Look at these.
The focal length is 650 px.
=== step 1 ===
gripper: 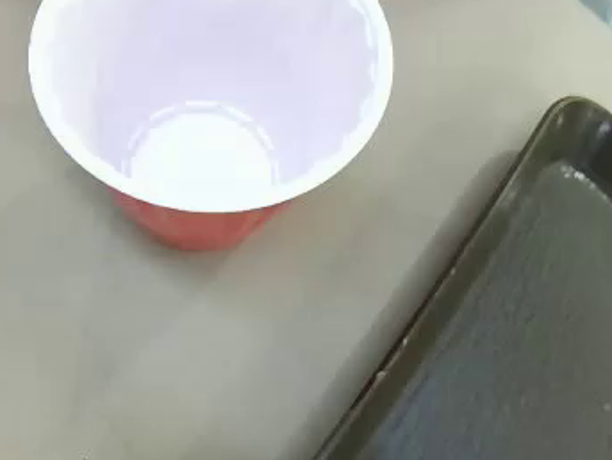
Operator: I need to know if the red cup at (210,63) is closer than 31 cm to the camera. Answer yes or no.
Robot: yes
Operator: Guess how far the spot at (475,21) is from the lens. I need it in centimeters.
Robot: 31.4
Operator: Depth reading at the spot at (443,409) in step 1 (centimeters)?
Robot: 25.3
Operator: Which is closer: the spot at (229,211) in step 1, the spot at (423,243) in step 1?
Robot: spot at (229,211) in step 1
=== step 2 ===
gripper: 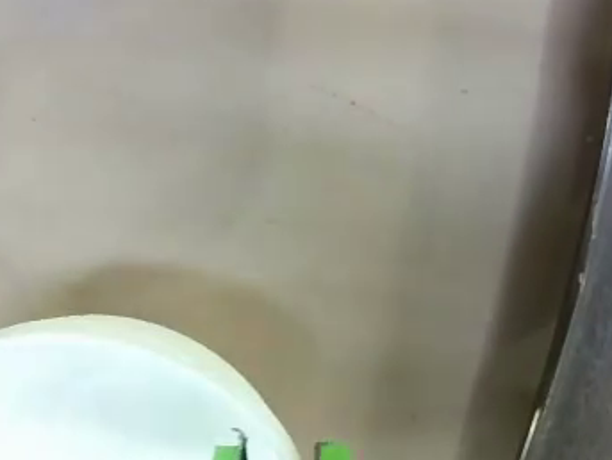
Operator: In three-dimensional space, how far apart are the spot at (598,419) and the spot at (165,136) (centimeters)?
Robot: 15.7
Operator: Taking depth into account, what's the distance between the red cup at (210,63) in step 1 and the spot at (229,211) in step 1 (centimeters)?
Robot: 10.5
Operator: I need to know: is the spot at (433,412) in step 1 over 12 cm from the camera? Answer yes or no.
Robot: yes
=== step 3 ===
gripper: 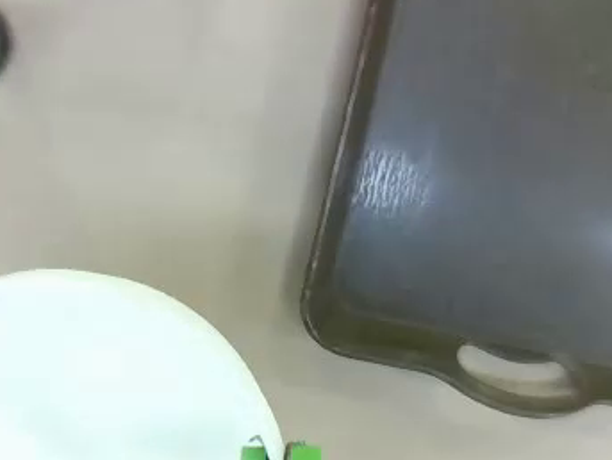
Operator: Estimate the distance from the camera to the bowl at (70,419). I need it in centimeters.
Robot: 15.1
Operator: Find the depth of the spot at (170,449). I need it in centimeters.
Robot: 15.2
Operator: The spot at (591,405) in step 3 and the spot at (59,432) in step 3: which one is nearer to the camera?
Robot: spot at (59,432) in step 3
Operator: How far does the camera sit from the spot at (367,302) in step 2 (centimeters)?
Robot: 17.8
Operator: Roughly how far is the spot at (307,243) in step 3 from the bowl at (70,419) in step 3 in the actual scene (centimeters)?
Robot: 21.6
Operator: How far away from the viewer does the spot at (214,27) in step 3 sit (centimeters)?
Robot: 33.0
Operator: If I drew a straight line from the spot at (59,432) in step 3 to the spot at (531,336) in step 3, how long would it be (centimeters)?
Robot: 30.8
